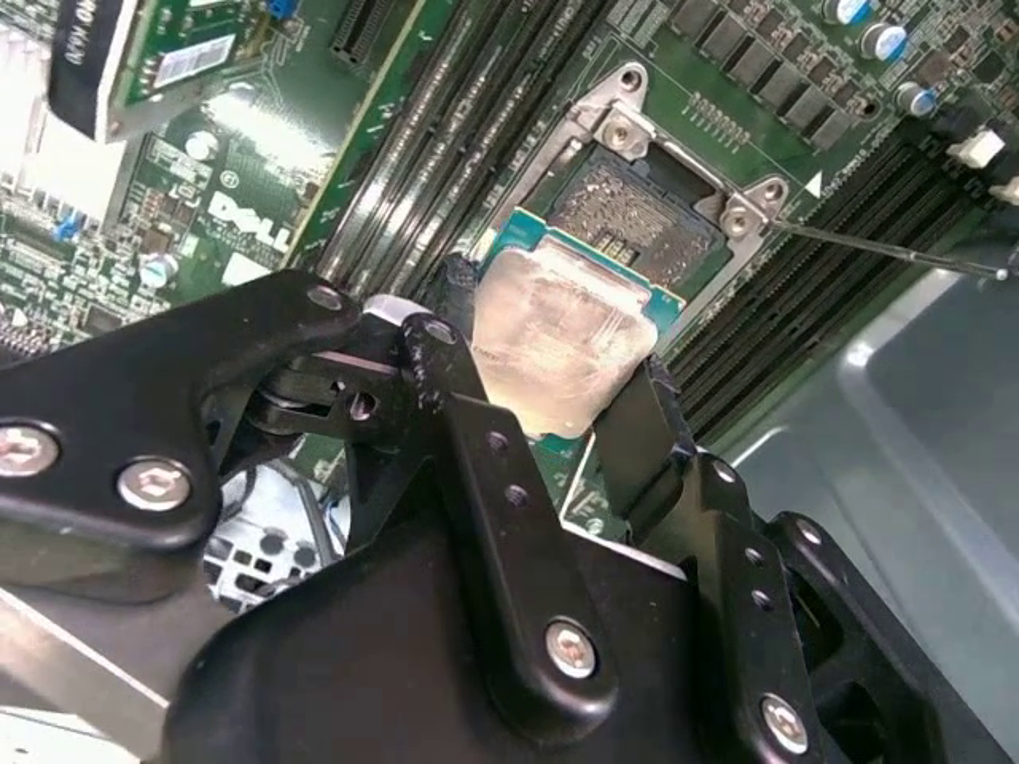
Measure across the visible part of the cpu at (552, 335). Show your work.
Actual size: about 4.2 cm
Edge pixels: (476, 290), (628, 380)
Size in pixels = sqrt((628 - 476)^2 + (380 - 290)^2) = 177 px
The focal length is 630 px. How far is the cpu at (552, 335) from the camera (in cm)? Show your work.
Depth = focal length * actual size / size in pixels = 630 * 4.2 / 177 = 14.9 cm
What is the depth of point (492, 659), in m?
0.062
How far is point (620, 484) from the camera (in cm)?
13.7
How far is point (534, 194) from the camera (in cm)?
19.0
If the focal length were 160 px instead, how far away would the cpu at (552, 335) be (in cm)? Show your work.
Depth = focal length * actual size / size in pixels = 160 * 4.2 / 177 = 3.8 cm
